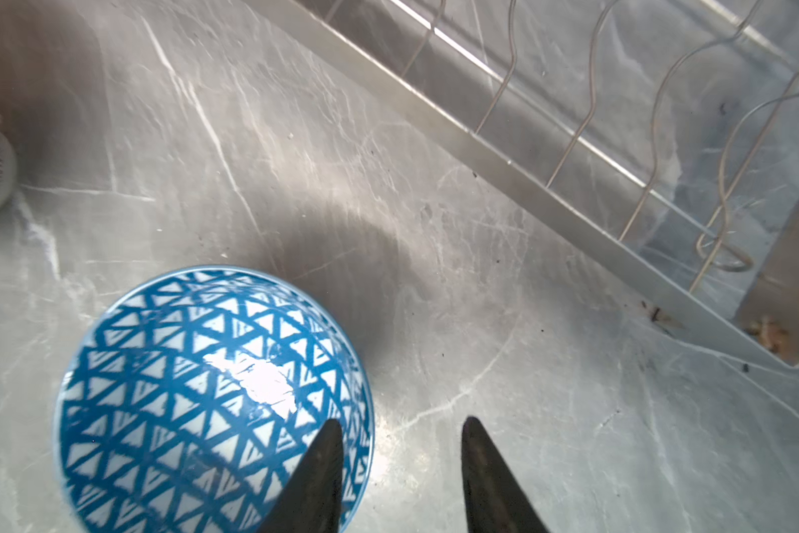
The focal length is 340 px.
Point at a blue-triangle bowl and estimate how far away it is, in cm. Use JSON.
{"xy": [193, 393], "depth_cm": 15.0}
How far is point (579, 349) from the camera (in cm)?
19.0
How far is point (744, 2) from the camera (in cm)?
19.6
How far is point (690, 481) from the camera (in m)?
0.192
